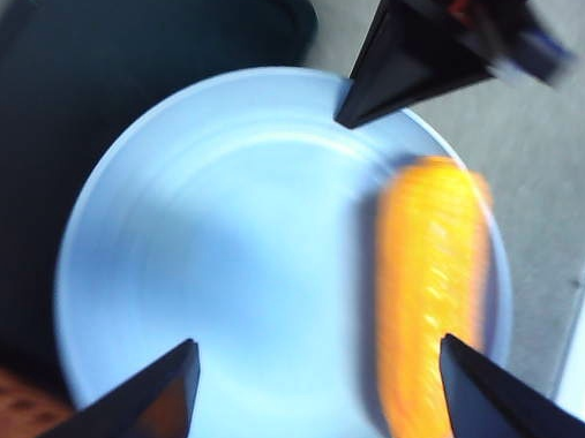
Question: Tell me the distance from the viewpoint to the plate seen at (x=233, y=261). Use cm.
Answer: Somewhere near 24.1 cm.

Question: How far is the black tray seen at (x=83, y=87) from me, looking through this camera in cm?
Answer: Its depth is about 30.6 cm.

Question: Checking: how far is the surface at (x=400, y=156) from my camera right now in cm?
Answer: It's 24.7 cm away.

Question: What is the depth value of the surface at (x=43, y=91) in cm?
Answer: The surface at (x=43, y=91) sits about 30.1 cm away.

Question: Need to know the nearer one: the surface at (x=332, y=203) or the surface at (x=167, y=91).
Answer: The surface at (x=332, y=203) is closer to the camera.

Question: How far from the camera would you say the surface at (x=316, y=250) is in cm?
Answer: The depth is 24.6 cm.

